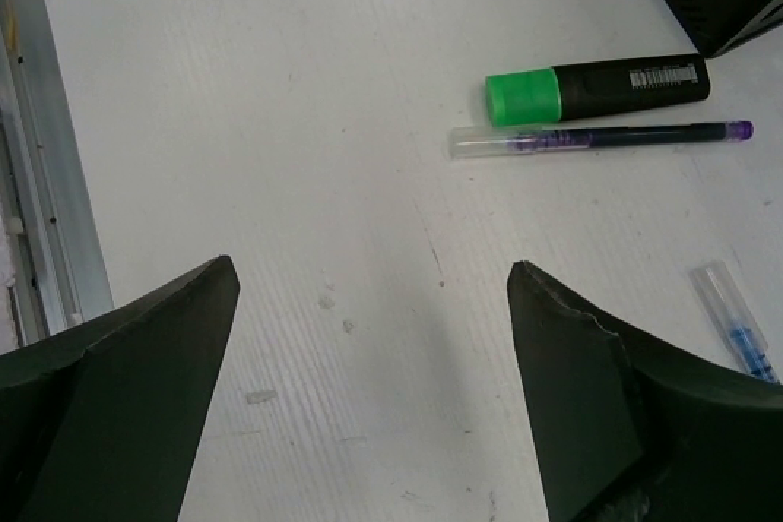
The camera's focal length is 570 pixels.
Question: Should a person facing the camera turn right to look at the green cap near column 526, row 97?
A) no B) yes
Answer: A

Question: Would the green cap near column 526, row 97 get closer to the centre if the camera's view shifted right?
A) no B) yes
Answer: B

